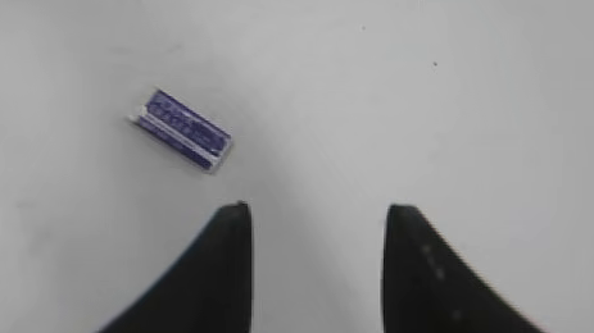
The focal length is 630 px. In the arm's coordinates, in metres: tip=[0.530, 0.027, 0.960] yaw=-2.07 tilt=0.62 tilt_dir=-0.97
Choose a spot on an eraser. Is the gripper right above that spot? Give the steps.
Eraser: at (182, 131)
Spot straight below the gripper: (185, 220)
Error right in the image ≈ -0.004 m
Error up in the image ≈ 0.041 m
Image right, in the arm's axes = (cos(yaw), sin(yaw)) = (cos(-2.07), sin(-2.07)) = (-0.479, -0.878)
Image up, in the arm's axes = (-sin(yaw), cos(yaw)) = (0.878, -0.479)
Move = error right * image right + error up * image up = -0.004 * (-0.479, -0.878) + 0.041 * (0.878, -0.479) = (0.038, -0.016) m
Target = tip + move = (0.530, 0.027) + (0.038, -0.016) = (0.568, 0.011) m
Distance to move = sqrt(0.038^2 + (-0.016)^2) = 0.041 m
Lined up (within 0.02 m)? 0.041 >= 0.02, so no
